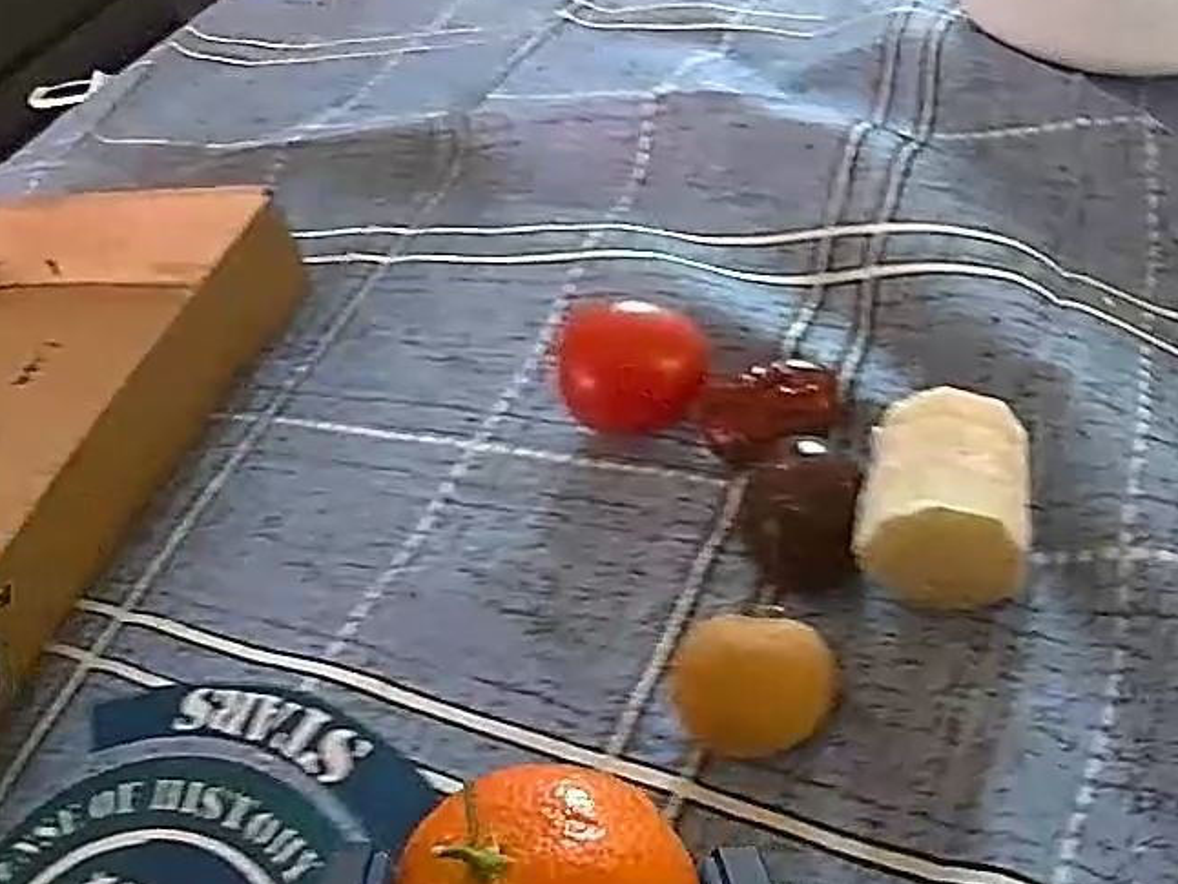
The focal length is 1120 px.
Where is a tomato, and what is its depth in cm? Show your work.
Pixel: (633, 365)
Opposite edges: (558, 367), (706, 367)
Apparent size = 706 - 558 = 148 px
Physical size ≈ 3.3 cm
Distance = focal length × physical size / apparent size = 1120 × 3.3 / 148 = 25.0 cm
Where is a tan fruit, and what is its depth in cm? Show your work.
Pixel: (755, 686)
Opposite edges: (670, 686), (837, 686)
Apparent size = 837 - 670 = 167 px
Physical size ≈ 2.9 cm
Distance = focal length × physical size / apparent size = 1120 × 2.9 / 167 = 19.4 cm
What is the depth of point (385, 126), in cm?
38.3
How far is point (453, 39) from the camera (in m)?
0.443
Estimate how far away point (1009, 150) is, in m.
0.285
